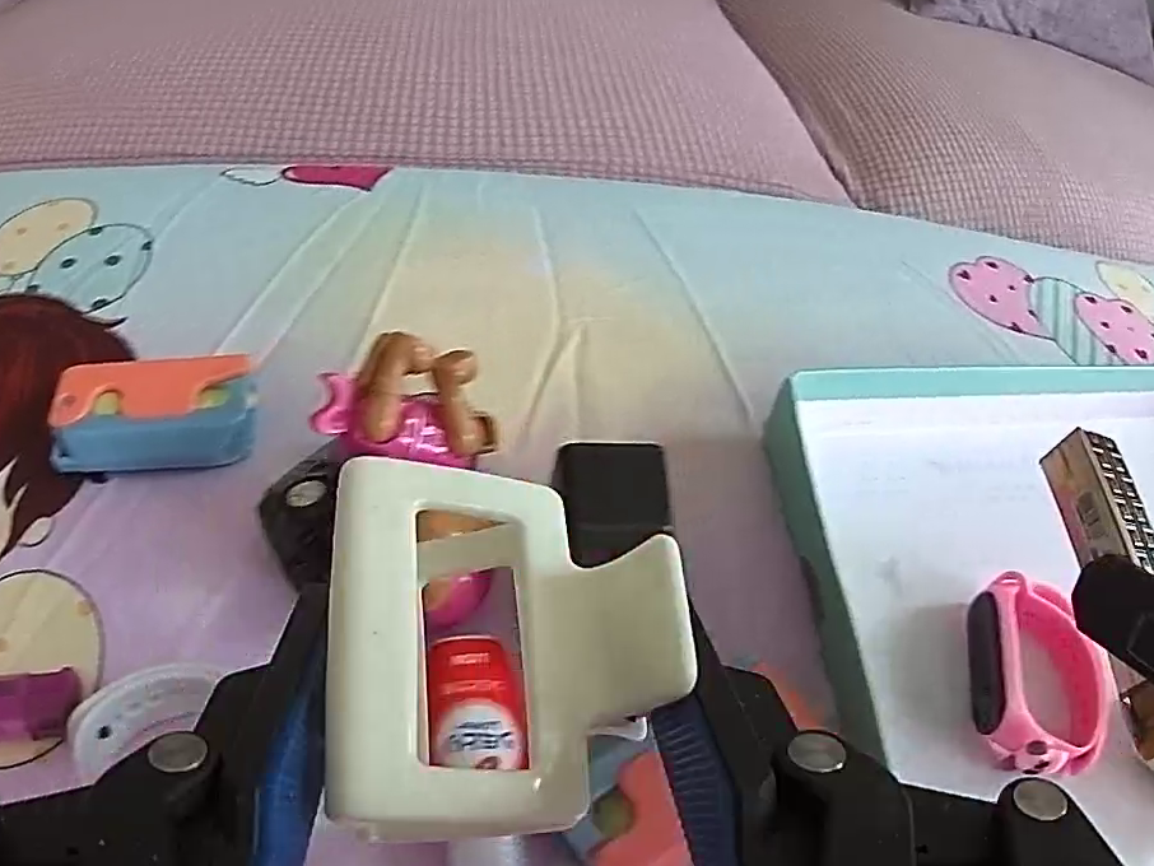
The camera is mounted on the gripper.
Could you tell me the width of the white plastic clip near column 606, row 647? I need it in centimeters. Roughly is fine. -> 5 centimeters
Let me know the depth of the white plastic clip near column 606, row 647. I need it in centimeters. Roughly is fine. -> 10 centimeters
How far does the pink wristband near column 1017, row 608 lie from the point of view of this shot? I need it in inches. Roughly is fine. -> 8 inches
